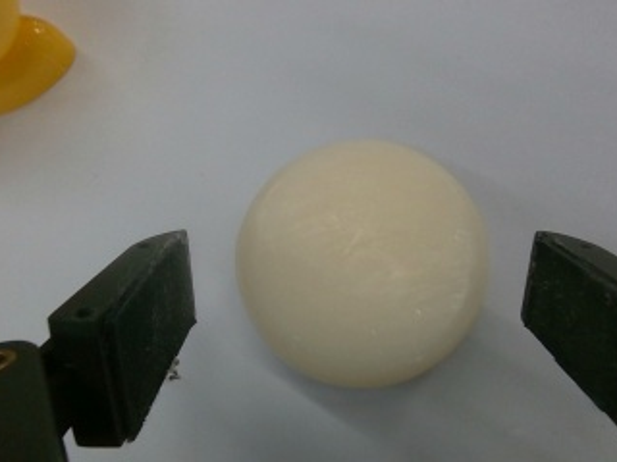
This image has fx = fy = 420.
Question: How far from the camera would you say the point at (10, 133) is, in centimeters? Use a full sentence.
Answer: The point at (10, 133) has a depth from the camera of 17.9 centimeters.

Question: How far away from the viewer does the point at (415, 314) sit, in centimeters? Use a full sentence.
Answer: Relative to the camera, the point at (415, 314) sits at a depth of 9.5 centimeters.

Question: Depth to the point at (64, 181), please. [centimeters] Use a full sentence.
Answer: The z-distance from the camera to the point at (64, 181) is 16.6 centimeters.

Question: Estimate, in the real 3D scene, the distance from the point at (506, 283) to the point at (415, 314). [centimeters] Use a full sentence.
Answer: The segment joining the point at (506, 283) and the point at (415, 314) has a length of 4.7 centimeters.

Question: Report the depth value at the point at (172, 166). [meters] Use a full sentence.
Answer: In camera coordinates, the point at (172, 166) has a depth of 0.159 meters.

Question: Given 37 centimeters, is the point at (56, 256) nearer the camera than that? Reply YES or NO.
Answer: YES

